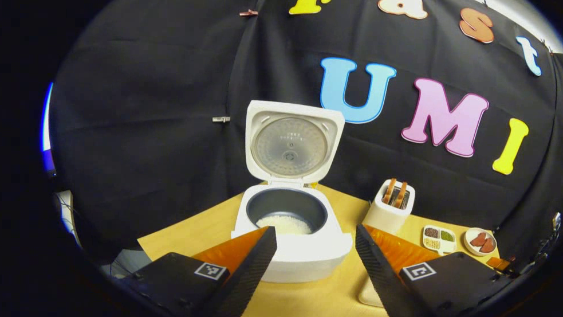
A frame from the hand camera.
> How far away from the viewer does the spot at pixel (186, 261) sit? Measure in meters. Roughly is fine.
Approximately 0.08 meters.
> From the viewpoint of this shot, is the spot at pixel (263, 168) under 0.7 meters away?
Yes.
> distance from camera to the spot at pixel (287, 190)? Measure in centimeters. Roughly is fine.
It's 53 centimeters away.
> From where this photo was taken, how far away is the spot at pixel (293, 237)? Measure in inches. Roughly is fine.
About 12 inches from the camera.
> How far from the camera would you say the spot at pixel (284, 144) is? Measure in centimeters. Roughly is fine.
The camera is 48 centimeters from the spot at pixel (284, 144).
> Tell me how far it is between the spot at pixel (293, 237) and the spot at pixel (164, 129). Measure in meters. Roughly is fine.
It's about 0.82 meters.
